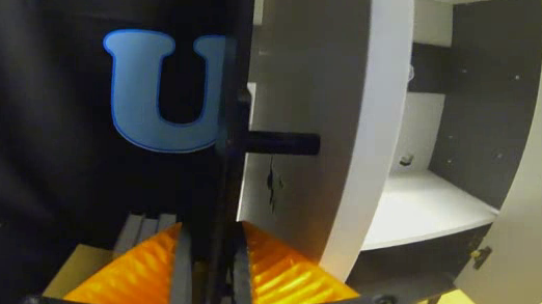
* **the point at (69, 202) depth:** 747 mm
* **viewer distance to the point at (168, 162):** 790 mm
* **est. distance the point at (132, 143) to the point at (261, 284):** 724 mm
